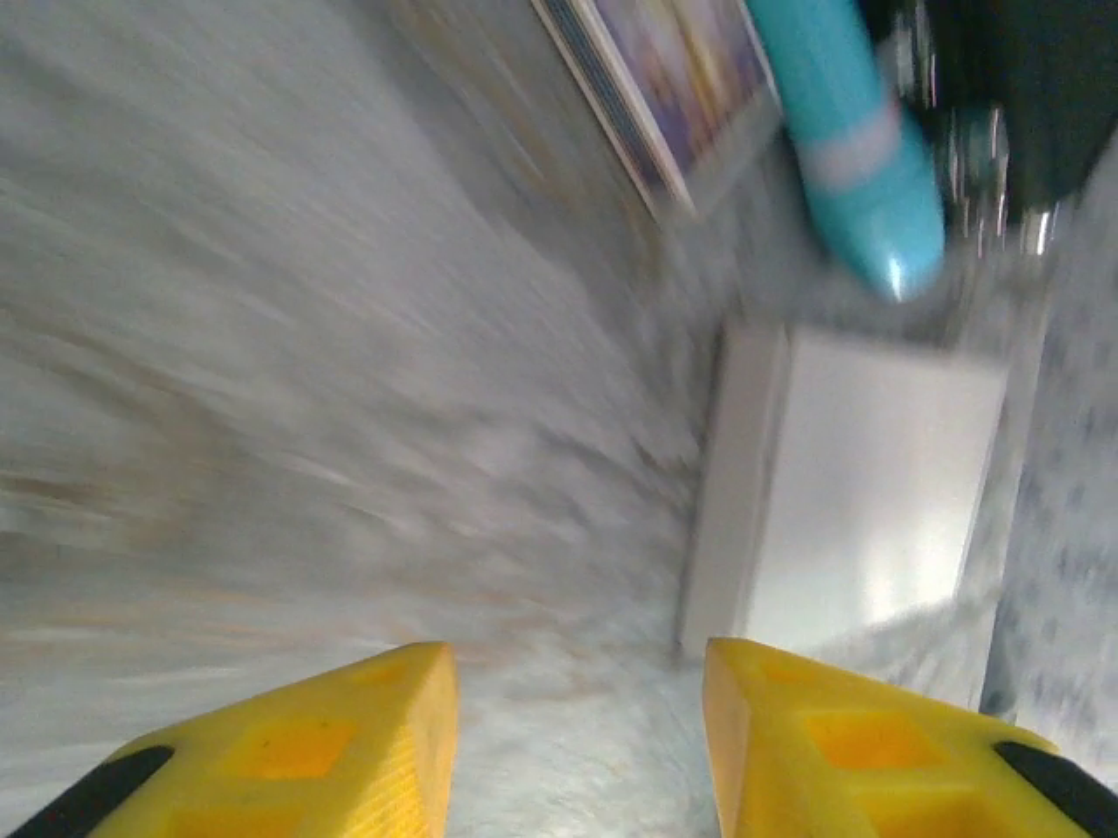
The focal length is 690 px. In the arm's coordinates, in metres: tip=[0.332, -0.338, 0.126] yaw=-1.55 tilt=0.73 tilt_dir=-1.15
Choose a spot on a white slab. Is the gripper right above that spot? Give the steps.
White slab: pixel (874, 508)
Going straight down, the gripper lands at: (309, 496)
Offset right in the image ≈ 0.231 m
Offset up in the image ≈ -0.043 m
Image right, in the arm's axes = (cos(yaw), sin(yaw)) = (cos(-1.55), sin(-1.55)) = (0.021, -1.000)
Image up, in the arm's axes = (-sin(yaw), cos(yaw)) = (1.000, 0.021)
Move = offset right × image right + offset up × image up = 0.231 × (0.021, -1.000) + (-0.043) × (1.000, 0.021) = (-0.038, -0.232) m
Goal = tip + move = (0.332, -0.338) + (-0.038, -0.232) = (0.294, -0.570) m
Distance to move = √((-0.038)² + (-0.232)²) = 0.235 m
Lined up (within 0.02 m)? 0.235 ≥ 0.02, so no
